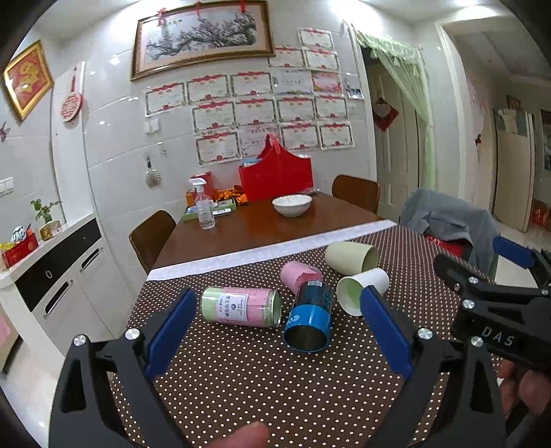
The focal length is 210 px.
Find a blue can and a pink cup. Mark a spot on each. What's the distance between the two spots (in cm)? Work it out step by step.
Blue can: pixel (307, 333), depth: about 28.2 cm
Pink cup: pixel (295, 273), depth: about 40.4 cm
Difference across the image: about 6.9 cm
Depth difference = 40.4 - 28.2 = 12.2 cm
Distance = sqrt(difference across the image^2 + depth difference^2) = sqrt(6.9^2 + 12.2^2) = 14.0 cm
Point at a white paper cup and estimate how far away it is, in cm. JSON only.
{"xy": [349, 286], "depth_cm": 36.2}
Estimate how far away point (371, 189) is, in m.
1.02
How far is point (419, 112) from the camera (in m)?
1.50
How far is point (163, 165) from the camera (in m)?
1.17
